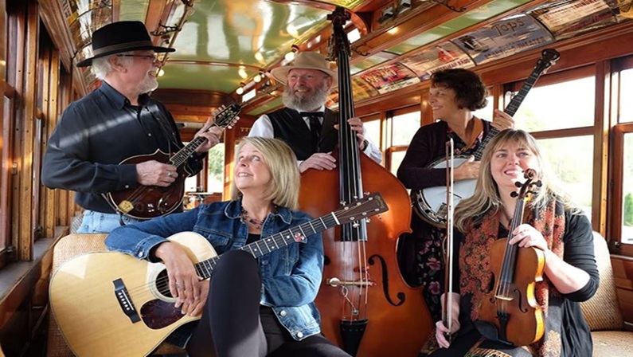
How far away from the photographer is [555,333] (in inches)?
70.2

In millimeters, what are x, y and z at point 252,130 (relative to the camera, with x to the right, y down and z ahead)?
(-332, -251, 2844)

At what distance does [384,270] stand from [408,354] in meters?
0.36

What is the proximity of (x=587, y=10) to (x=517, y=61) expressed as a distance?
2.80 feet

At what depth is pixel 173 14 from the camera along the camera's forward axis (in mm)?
4793

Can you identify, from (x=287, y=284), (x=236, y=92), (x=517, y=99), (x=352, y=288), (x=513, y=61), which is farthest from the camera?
(x=236, y=92)

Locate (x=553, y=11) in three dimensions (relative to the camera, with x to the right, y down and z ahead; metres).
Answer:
(1.58, -1.11, 3.63)

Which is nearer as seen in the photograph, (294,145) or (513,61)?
(294,145)

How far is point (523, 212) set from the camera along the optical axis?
1.79 metres

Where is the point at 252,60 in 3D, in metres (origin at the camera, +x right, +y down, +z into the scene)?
(-0.84, -1.56, 7.18)

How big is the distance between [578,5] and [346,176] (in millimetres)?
2145

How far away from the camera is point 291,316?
6.14 feet

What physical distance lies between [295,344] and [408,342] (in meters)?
0.65

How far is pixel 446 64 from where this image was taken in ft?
16.9

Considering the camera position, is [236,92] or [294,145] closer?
[294,145]

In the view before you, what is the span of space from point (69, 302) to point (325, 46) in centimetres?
439

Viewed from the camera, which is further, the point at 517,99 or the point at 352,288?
the point at 517,99

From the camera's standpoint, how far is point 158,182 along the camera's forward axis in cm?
224

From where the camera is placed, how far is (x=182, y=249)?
1.89 meters

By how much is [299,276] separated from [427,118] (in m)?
3.88

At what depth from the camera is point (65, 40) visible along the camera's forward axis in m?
3.93

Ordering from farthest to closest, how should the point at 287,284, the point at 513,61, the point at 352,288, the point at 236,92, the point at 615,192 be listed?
1. the point at 236,92
2. the point at 513,61
3. the point at 615,192
4. the point at 352,288
5. the point at 287,284

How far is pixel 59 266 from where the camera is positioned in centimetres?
195
